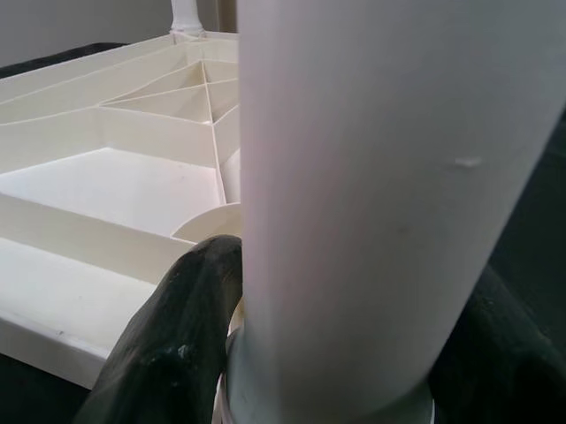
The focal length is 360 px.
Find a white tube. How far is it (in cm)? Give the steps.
Position in the image: (186, 12)
Opposite edges: (173, 17), (197, 16)
Span in the image = √((197 − 173)² + (17 − 16)²) = 24 px
True span ≈ 3.0 cm
Distance from the camera = focal length × true span / span in the image = 360 × 3.0 / 24 = 45.0 cm
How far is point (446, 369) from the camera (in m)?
0.06
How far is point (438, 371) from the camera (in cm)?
6.2
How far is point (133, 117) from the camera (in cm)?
24.6
